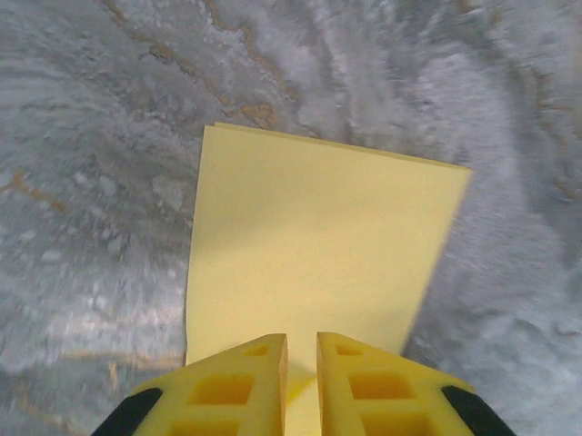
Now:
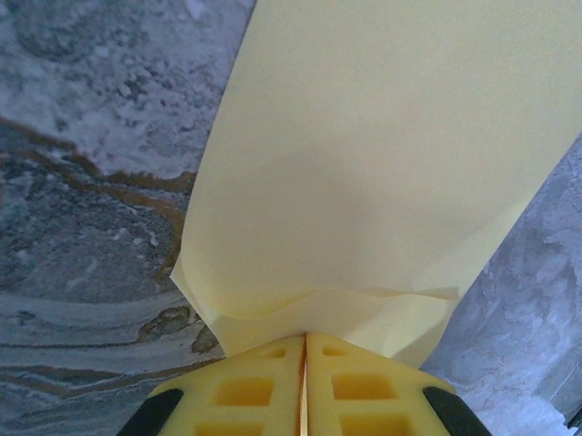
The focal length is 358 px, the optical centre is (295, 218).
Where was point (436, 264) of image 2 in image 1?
hidden
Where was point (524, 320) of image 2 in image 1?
[490, 367]
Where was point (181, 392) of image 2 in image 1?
on the gripper
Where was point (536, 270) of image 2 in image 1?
[479, 331]
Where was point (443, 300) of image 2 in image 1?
hidden
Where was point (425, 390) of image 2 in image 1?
on the gripper
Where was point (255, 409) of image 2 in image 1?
on the gripper
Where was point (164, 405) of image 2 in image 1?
on the gripper
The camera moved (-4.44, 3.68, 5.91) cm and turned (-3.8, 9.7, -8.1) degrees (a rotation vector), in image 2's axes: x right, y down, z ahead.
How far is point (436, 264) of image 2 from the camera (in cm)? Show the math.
In image 1: hidden, so can't triangulate
Depth by eye ≈ 10.6 cm
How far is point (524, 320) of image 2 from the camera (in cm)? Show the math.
In image 1: (490, 367)
Lens distortion: small
With the camera's turn undone = (490, 367) rotated by (3.8, -9.7, 8.1) degrees = (395, 350)
Shift in x = 395 - 524 = -129 px
Pixels from centre = 395 - 295 = 100 px
Depth = (focal length · move right - pixels from centre · move ahead) / shift = (358 · (-4.44) - 100 · 5.91) / (-129) = (-1589.52 - 591) / (-129) = -2180.52 / (-129) = 16.9 cm
